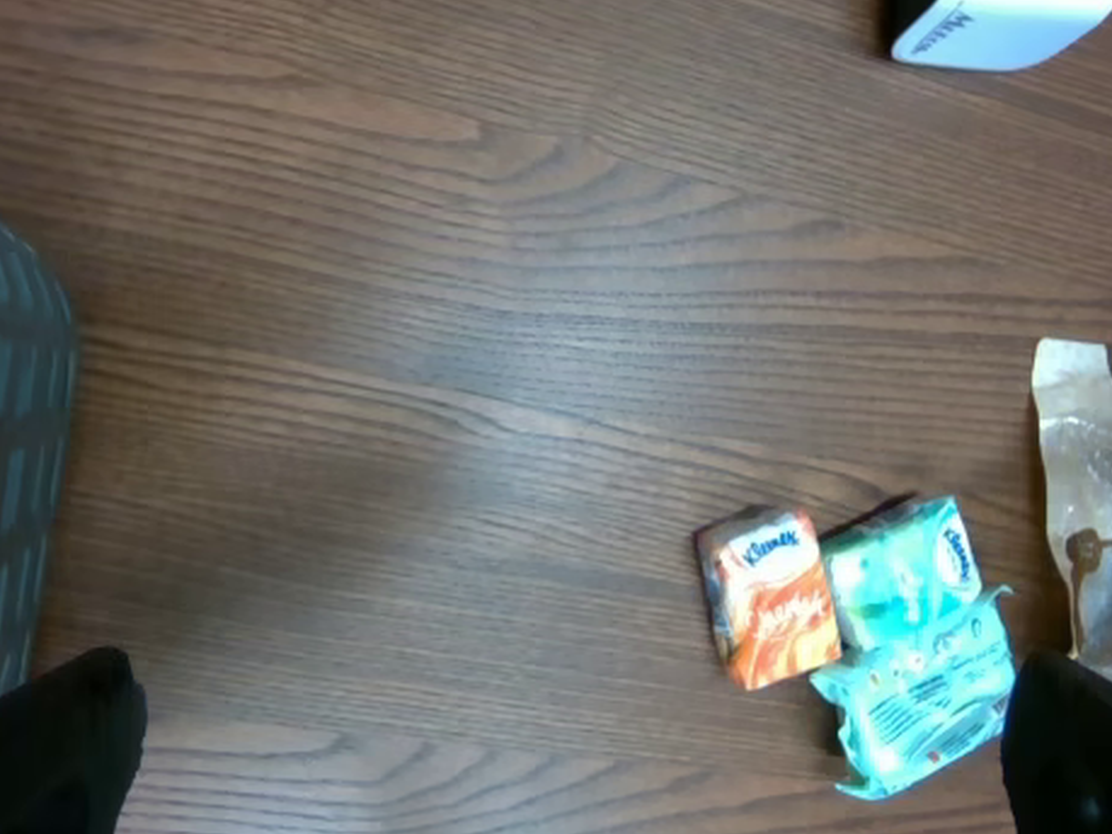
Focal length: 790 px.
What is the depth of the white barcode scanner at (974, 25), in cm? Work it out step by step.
Actual span ≈ 9.1 cm
Edges: (895, 25), (1096, 25)
Span in the image = 1096 - 895 = 201 px
Depth = focal length * actual span / span in the image = 790 * 9.1 / 201 = 35.8 cm
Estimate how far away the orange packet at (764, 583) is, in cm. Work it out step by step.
Actual span ≈ 8.0 cm
Edges: (746, 510), (788, 677)
Span in the image = sqrt((788 - 746)^2 + (677 - 510)^2) = 172 px
Depth = focal length * actual span / span in the image = 790 * 8.0 / 172 = 36.7 cm
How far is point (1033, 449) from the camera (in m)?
0.42
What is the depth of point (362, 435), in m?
0.35
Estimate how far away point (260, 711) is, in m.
0.35
